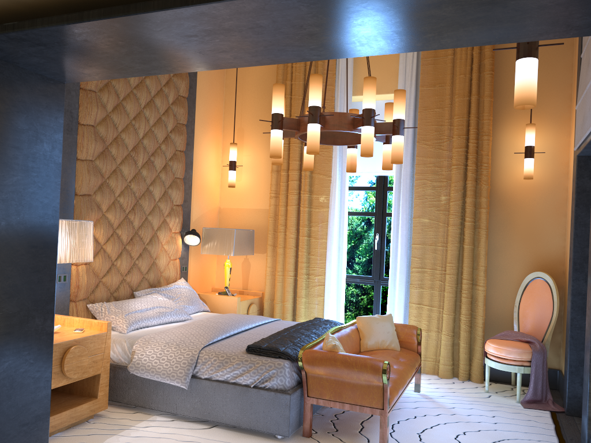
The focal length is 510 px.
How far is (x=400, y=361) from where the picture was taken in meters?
4.24

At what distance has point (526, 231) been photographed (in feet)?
16.8

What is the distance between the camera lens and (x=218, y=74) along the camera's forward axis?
20.7 feet

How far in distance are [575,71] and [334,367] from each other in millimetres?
3725

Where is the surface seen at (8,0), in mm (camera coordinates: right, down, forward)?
(-1035, -839, 1849)

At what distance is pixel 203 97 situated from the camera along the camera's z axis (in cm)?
602

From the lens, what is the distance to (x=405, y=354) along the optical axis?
449cm

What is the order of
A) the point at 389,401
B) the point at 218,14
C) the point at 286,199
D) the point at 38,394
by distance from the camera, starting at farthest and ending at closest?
1. the point at 286,199
2. the point at 389,401
3. the point at 38,394
4. the point at 218,14

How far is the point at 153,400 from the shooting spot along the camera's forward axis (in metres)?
3.78

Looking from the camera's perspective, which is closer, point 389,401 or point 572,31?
point 572,31

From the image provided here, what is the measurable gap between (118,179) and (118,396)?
188cm

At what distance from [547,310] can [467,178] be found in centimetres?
146

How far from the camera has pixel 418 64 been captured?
5.50 metres

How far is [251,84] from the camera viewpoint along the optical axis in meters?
6.32

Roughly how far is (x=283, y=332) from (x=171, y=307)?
1215 millimetres

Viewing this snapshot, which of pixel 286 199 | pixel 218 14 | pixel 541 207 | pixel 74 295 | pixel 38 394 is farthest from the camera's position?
pixel 286 199

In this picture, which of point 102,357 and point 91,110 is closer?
point 102,357

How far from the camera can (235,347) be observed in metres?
3.78

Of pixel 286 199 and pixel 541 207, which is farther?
pixel 286 199

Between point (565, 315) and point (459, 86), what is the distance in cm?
245

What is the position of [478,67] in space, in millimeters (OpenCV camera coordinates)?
(1836, -1660, 5143)

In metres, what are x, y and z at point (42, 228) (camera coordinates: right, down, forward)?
(-1.23, -0.02, 2.50)

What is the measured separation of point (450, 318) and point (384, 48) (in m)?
3.81
